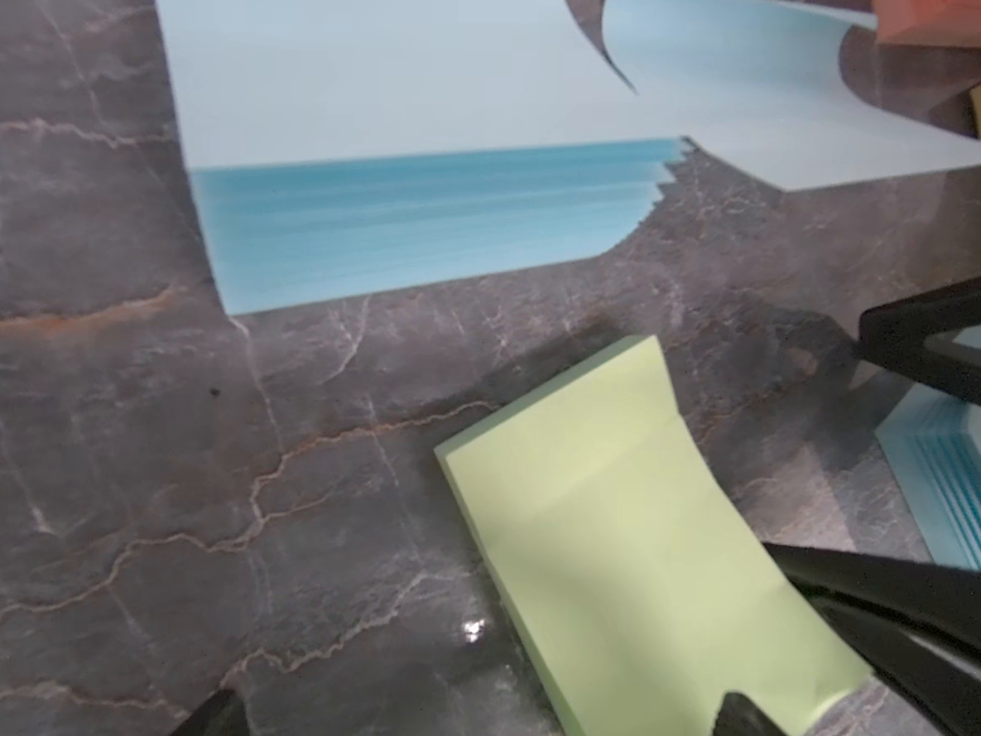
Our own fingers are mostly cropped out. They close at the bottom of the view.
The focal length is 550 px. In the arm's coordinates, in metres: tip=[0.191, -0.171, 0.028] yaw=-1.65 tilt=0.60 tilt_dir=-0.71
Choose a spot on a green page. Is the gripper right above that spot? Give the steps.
Green page: pixel (660, 615)
Going straight down, the gripper lands at: (435, 673)
Offset right in the picture: about 0.038 m
Offset up in the picture: about 0.013 m
Picture right, in the arm's axes = (cos(yaw), sin(yaw)) = (cos(-1.65), sin(-1.65)) = (-0.079, -0.997)
Picture up, in the arm's axes = (-sin(yaw), cos(yaw)) = (0.997, -0.079)
Move = offset right * picture right + offset up * picture up = 0.038 * (-0.079, -0.997) + 0.013 * (0.997, -0.079) = (0.010, -0.039) m
Goal = tip + move = (0.191, -0.171) + (0.010, -0.039) = (0.201, -0.210) m
Distance to move = sqrt(0.010^2 + (-0.039)^2) = 0.040 m
Lined up (within 0.02 m)? 0.040 >= 0.02, so no
